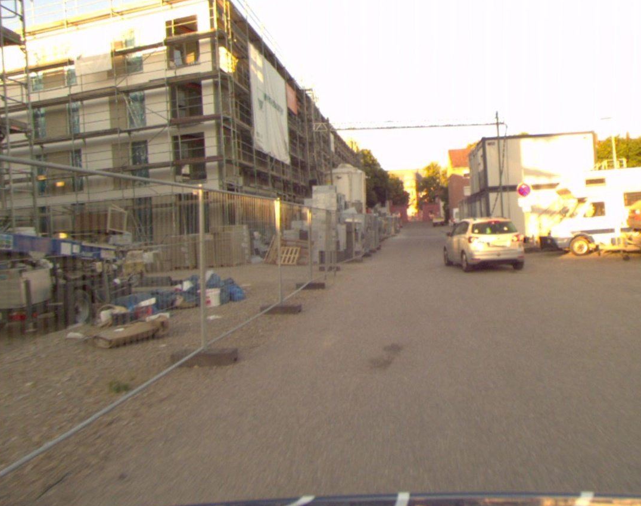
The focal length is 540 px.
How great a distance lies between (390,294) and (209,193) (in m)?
21.0

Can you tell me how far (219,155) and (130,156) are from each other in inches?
216

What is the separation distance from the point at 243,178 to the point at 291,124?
1450 cm

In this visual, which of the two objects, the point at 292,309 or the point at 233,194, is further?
the point at 233,194

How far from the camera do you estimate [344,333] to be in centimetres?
830

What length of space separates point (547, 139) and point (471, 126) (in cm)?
435

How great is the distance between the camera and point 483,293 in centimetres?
1146

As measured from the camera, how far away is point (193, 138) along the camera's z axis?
30.1 meters

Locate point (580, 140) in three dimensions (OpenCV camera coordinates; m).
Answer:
(13.90, -5.94, 26.80)

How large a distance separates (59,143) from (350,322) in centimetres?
2812

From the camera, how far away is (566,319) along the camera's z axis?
8.08 meters

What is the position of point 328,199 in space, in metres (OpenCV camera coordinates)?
(0.50, -2.29, 22.85)

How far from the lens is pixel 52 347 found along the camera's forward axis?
871cm

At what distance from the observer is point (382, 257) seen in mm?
24972

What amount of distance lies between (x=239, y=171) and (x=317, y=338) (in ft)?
80.2

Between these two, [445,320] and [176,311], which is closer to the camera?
[445,320]

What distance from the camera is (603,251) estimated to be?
52.8 ft

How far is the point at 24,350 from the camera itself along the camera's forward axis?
966cm

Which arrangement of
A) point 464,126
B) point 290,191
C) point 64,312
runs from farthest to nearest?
point 290,191
point 464,126
point 64,312

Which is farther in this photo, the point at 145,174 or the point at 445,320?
the point at 145,174

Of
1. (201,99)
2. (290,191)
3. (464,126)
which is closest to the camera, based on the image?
(464,126)

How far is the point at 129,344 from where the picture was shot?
7.47 m

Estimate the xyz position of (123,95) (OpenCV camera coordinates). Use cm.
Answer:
(-998, -828, 2989)
